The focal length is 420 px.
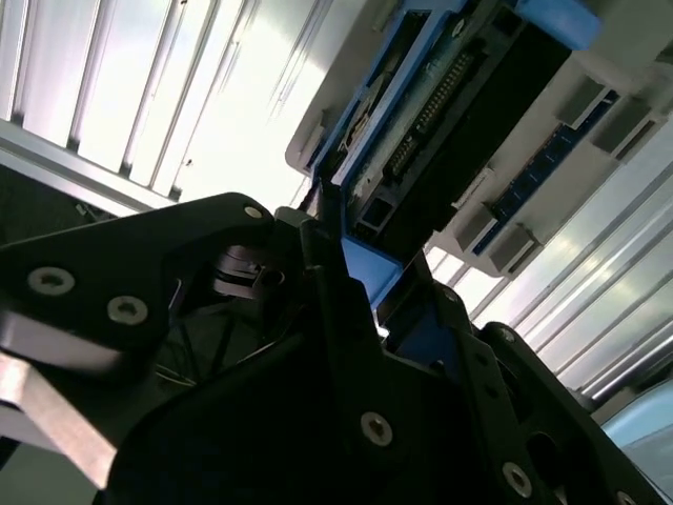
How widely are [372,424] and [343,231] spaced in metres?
0.07

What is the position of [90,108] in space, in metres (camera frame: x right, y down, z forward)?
(-0.174, -0.100, 0.294)

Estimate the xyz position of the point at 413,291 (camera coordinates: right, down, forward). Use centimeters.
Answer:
(2.5, 1.4, 13.4)

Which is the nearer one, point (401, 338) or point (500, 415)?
point (500, 415)

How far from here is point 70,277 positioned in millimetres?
70

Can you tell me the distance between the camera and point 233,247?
10.7cm

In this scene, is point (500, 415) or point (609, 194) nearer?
point (500, 415)

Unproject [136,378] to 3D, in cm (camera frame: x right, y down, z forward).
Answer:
(-3.3, 2.1, 6.8)

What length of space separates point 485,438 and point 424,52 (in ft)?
0.38

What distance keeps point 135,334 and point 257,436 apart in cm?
2.5

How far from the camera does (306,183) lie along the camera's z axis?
0.32 meters

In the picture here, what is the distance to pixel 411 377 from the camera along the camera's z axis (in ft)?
0.29

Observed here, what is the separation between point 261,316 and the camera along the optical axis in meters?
0.11

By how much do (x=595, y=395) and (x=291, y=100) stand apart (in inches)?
16.64

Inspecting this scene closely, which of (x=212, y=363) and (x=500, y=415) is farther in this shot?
(x=212, y=363)

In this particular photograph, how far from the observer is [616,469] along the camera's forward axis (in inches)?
3.41

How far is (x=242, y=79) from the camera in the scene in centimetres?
28.2

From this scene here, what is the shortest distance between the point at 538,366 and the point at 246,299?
0.268 feet

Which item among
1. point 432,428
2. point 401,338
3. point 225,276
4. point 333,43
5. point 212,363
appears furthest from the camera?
point 212,363

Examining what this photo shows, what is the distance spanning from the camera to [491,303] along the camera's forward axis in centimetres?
37.6

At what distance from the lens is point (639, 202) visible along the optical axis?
32.4 cm

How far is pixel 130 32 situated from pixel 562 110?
29.1 centimetres

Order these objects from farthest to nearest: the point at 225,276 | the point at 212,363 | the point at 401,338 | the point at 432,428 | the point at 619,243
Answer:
the point at 212,363 > the point at 619,243 > the point at 401,338 > the point at 225,276 > the point at 432,428
